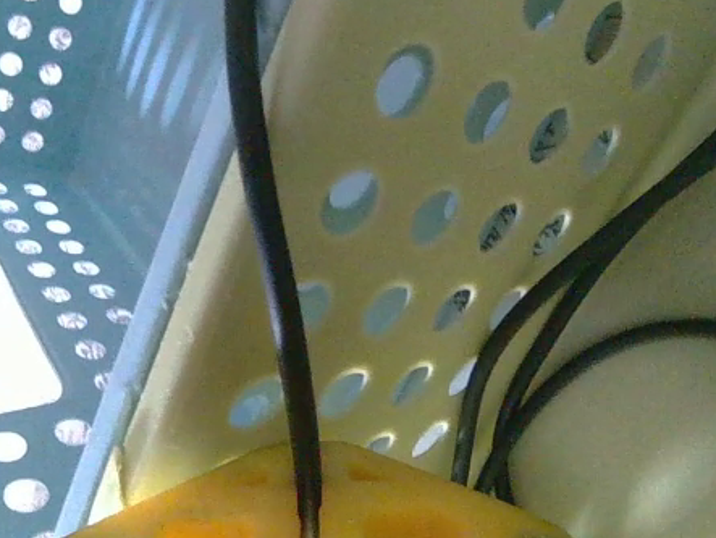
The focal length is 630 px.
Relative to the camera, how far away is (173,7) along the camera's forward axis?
216 mm

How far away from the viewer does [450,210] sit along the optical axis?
0.084 m

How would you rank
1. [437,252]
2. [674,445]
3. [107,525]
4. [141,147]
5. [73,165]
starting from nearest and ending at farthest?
[107,525] → [437,252] → [674,445] → [141,147] → [73,165]

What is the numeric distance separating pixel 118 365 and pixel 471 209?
1.99 inches

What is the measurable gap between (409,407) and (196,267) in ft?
0.174

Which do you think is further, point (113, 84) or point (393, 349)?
point (113, 84)

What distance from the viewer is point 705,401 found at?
11.0 centimetres

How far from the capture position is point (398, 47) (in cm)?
6.3

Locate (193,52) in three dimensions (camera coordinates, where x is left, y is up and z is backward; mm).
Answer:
(56, 74, -207)

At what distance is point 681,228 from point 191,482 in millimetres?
89

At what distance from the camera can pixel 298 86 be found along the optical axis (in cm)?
5.9

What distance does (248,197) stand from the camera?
0.061 m

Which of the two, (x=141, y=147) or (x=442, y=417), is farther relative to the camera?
(x=141, y=147)

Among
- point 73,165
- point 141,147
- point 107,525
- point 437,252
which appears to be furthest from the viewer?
point 73,165

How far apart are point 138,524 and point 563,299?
0.082m

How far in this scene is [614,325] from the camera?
12.0 cm

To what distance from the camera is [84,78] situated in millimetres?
248

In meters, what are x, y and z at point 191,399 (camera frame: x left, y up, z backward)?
(0.019, -0.015, -0.073)

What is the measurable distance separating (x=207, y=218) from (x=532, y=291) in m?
0.062

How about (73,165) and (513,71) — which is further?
(73,165)

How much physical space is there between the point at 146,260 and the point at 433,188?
0.551ft

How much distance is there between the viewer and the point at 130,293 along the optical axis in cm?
20.9

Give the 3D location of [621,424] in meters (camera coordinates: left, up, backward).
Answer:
(-0.047, -0.028, -0.119)
